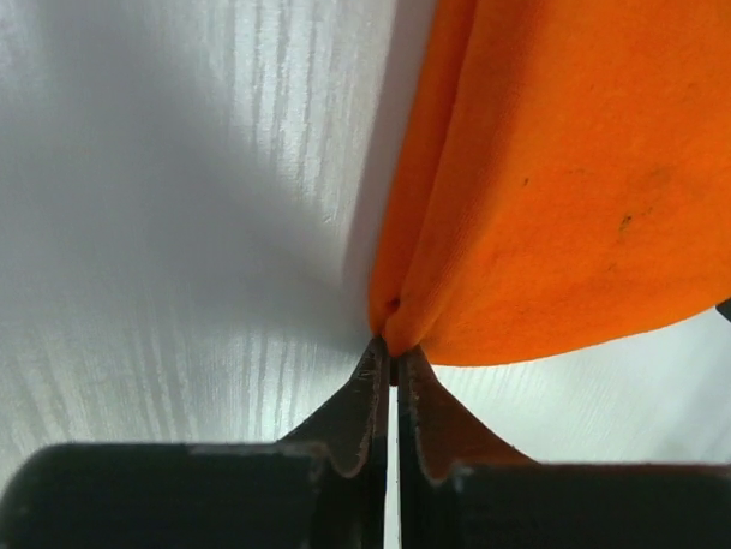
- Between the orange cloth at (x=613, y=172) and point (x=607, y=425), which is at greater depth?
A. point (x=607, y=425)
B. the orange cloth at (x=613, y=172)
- A
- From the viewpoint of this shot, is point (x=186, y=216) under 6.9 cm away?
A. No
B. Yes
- A
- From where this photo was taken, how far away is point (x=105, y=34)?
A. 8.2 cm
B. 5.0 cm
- A
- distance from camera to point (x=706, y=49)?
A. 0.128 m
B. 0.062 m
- A
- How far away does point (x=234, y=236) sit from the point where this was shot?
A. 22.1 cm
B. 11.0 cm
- B
